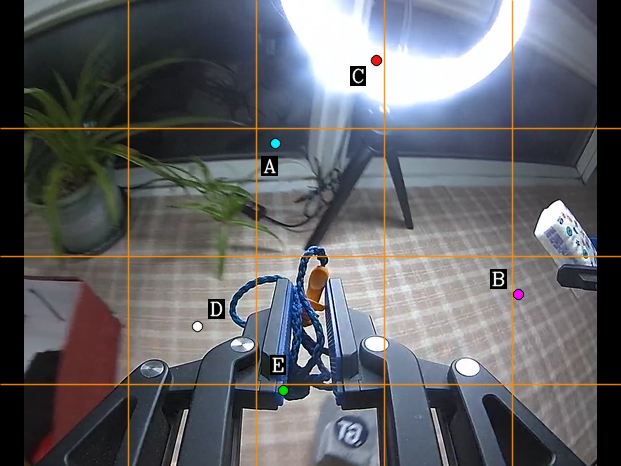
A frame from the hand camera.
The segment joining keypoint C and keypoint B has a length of 0.39 m.
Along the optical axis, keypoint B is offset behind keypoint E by 0.30 m.
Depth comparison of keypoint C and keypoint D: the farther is keypoint D.
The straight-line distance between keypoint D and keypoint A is 0.32 m.
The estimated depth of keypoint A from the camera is 0.48 m.
